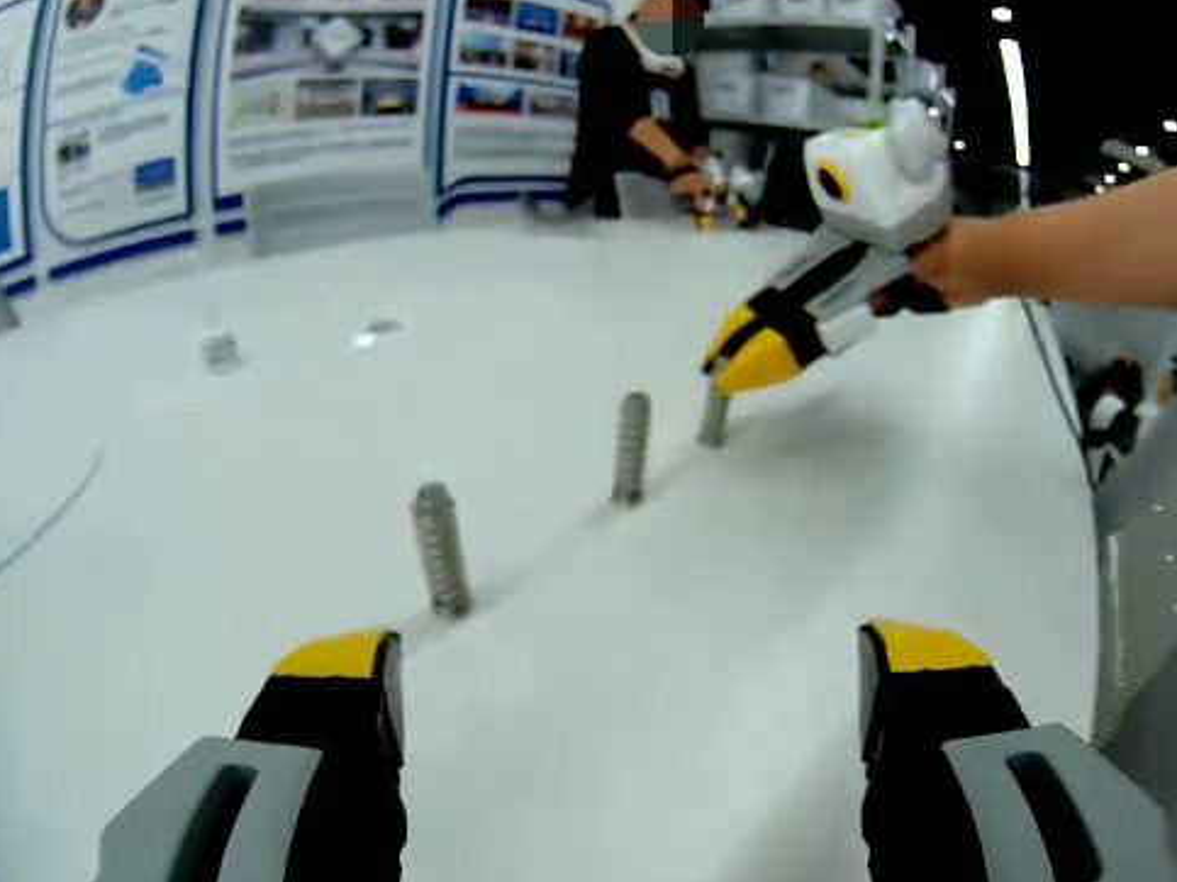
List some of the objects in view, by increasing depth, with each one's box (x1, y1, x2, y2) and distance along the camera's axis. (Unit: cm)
- metal spring: [412, 482, 473, 619], 16.9 cm
- metal spring: [612, 392, 651, 504], 23.8 cm
- metal spring: [697, 387, 731, 448], 31.4 cm
- gray chair: [246, 171, 434, 256], 82.6 cm
- gray chair: [614, 171, 687, 222], 157.7 cm
- white storage bin: [758, 73, 838, 129], 223.3 cm
- white storage bin: [699, 73, 760, 119], 240.8 cm

